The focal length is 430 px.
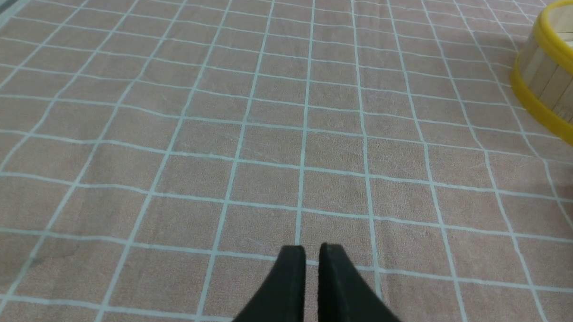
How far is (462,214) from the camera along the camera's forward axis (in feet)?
0.984

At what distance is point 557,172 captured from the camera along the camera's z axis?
0.342m

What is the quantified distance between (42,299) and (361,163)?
0.728 feet

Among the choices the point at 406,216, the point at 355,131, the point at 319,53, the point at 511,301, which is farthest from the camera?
the point at 319,53

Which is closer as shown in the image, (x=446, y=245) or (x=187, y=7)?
(x=446, y=245)

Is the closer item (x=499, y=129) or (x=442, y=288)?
(x=442, y=288)

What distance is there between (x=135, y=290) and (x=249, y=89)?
20.7 cm

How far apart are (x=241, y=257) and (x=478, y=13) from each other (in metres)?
0.496

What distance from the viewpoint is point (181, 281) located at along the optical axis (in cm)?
24.1

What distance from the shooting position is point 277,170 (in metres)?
0.313

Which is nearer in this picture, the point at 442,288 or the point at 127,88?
the point at 442,288

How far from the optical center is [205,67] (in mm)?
403

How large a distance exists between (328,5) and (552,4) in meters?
0.243

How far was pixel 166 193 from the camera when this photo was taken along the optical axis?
286 mm

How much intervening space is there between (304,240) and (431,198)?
0.103 meters

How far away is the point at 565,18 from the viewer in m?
0.468

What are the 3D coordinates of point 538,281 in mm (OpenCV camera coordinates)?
(157, 76, 265)

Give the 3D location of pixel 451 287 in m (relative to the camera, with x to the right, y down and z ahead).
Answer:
(0.099, 0.076, 0.256)

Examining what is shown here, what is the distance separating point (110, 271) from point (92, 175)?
0.257 feet

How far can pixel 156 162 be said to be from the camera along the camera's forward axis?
306 millimetres

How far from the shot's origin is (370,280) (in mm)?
253

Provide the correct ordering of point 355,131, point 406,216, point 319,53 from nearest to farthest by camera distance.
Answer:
point 406,216, point 355,131, point 319,53

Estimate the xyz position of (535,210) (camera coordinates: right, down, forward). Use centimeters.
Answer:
(18.2, 3.6, 31.0)
